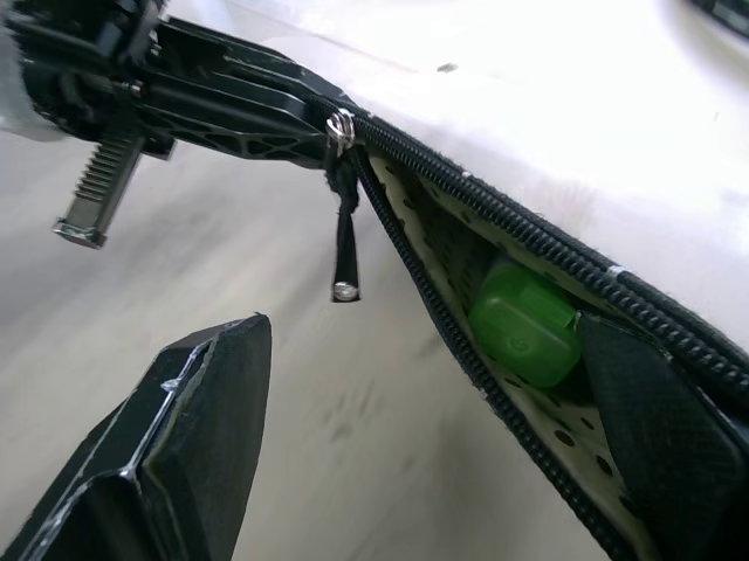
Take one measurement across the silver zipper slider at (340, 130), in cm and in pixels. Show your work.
True size ≈ 1.1 cm
Opposite edges: (338, 109), (343, 151)
Size in pixels = √((343 − 338)² + (151 − 109)²) = 42 px
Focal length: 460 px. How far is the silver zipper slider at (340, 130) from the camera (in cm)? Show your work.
Depth = focal length × true size / size in pixels = 460 × 1.1 / 42 = 12.0 cm
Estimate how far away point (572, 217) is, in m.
0.222
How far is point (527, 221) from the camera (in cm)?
8.9
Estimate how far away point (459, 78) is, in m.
0.296
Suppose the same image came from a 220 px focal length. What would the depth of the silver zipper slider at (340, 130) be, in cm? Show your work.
Depth = focal length × true size / size in pixels = 220 × 1.1 / 42 = 5.8 cm
